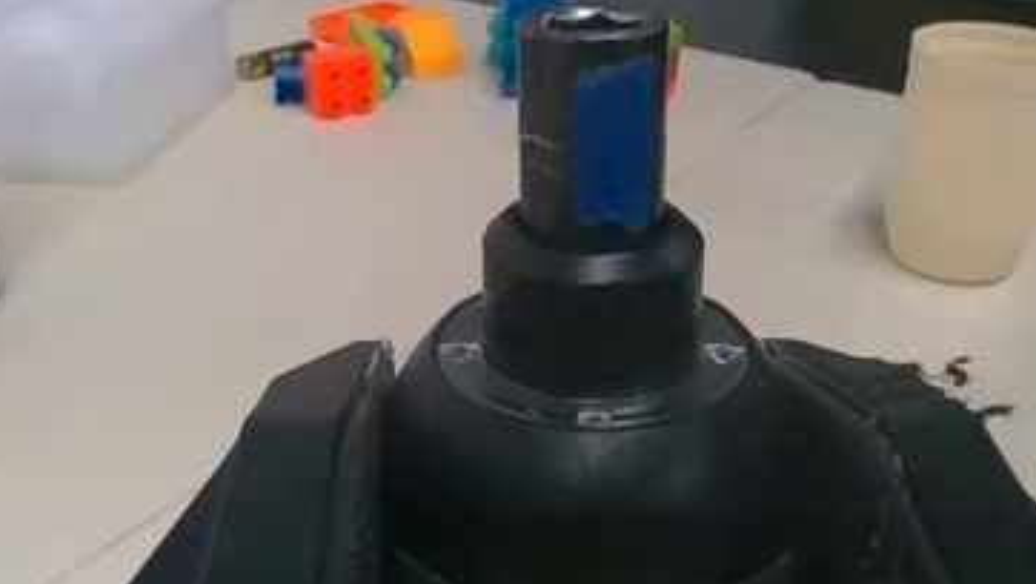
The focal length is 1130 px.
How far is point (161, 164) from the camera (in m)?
0.545
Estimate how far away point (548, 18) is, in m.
0.079
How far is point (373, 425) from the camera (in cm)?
8.5
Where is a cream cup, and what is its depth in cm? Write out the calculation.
Pixel: (977, 144)
Opposite edges: (952, 281), (1005, 23)
Size in pixels = √((1005 − 952)² + (281 − 23)²) = 263 px
Actual size ≈ 10.0 cm
Depth = focal length × actual size ÷ size in pixels = 1130 × 10.0 ÷ 263 = 43.0 cm
